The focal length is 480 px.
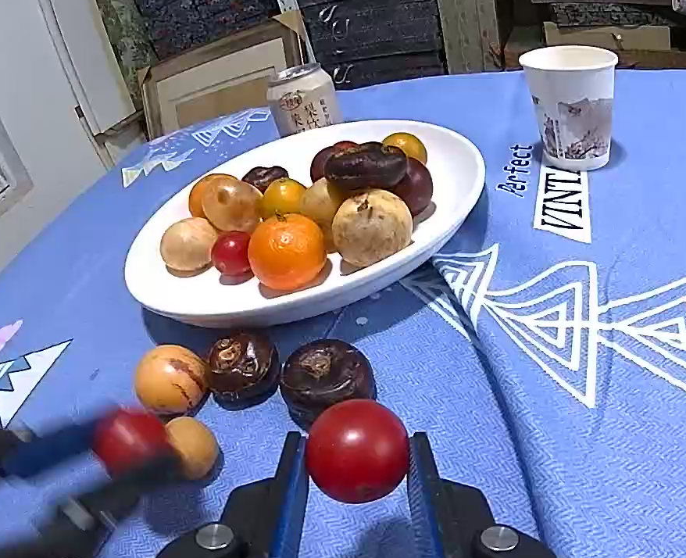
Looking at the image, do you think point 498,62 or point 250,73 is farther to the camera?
point 250,73

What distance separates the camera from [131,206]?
0.528m

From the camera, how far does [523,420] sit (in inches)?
6.52

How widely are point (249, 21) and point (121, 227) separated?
3.982 ft

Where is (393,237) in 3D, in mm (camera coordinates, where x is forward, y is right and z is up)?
(258, 27, 23)

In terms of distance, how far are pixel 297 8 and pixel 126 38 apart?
27.10 inches

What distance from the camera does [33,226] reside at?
1.294 metres

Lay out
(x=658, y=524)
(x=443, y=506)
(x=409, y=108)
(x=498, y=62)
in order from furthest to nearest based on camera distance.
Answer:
(x=498, y=62) > (x=409, y=108) > (x=658, y=524) > (x=443, y=506)

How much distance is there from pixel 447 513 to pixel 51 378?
326mm

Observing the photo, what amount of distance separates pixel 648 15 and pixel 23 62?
179.9 cm

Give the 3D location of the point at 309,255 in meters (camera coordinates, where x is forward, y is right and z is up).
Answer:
(0.269, -0.019, 0.013)

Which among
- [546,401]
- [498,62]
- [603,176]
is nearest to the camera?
[546,401]

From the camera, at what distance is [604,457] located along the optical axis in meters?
0.151

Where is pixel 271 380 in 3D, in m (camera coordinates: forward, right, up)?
(0.232, -0.035, -0.049)

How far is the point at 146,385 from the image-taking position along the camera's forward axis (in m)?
0.229

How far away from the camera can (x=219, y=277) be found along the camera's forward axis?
0.323 m

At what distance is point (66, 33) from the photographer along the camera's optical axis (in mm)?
1273

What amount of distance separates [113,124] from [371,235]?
1.600 m

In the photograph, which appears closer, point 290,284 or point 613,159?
point 290,284

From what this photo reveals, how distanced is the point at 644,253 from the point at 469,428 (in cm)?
14.9

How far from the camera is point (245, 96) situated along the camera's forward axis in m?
1.398

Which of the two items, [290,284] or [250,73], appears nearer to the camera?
[290,284]

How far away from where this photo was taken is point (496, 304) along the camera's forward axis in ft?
0.777
